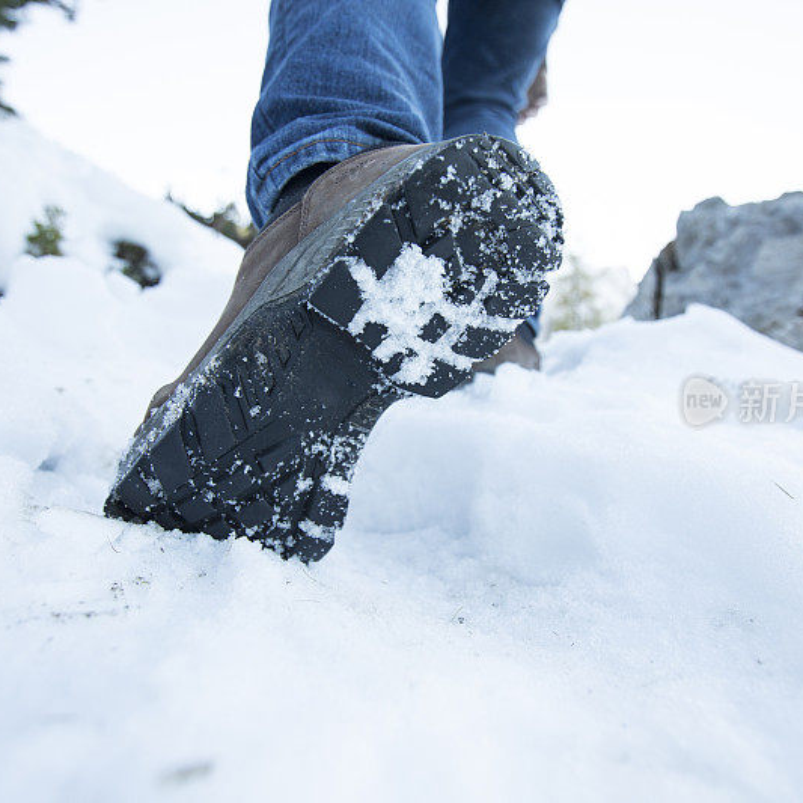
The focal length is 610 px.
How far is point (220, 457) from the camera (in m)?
0.313
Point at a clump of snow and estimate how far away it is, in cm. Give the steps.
Position in the image: (416, 311)
Opposite edges: (348, 268), (509, 332)
Size in pixels = sqrt((509 - 348)**2 + (332 - 268)**2) = 173 px
Actual size ~ 8.8 cm
Depth = focal length * actual size / size in pixels = 610 * 8.8 / 173 = 31.0 cm
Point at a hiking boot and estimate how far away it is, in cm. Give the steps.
Position in the image: (341, 339)
Opposite edges: (160, 520), (522, 149)
Size in pixels = sqrt((522 - 160)**2 + (520 - 149)**2) = 518 px
Actual size ~ 26.6 cm
Depth = focal length * actual size / size in pixels = 610 * 26.6 / 518 = 31.3 cm
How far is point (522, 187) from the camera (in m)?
0.317
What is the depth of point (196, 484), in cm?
31.5
